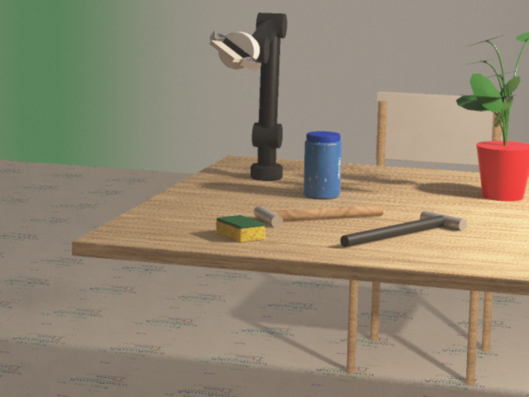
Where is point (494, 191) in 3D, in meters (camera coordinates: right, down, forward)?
(0.545, -0.017, 3.712)

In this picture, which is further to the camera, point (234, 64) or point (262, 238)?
point (234, 64)

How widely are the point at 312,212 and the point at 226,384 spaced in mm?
1509

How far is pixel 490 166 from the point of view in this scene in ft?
12.130

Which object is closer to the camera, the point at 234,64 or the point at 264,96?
the point at 234,64

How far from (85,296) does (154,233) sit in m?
2.578

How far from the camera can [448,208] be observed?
3612mm

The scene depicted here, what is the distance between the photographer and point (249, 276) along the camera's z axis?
20.217 ft

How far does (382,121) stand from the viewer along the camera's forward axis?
16.996 ft

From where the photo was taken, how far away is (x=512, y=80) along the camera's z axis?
3667 millimetres

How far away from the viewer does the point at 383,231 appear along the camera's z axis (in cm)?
326.6

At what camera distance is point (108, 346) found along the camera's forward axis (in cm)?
519.3

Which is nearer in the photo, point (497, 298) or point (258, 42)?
point (258, 42)

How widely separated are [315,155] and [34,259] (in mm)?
2923

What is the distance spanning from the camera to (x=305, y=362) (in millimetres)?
5070

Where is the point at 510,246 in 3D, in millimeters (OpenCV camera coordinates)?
(510, 99, 3249)

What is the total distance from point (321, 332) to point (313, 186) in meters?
1.804
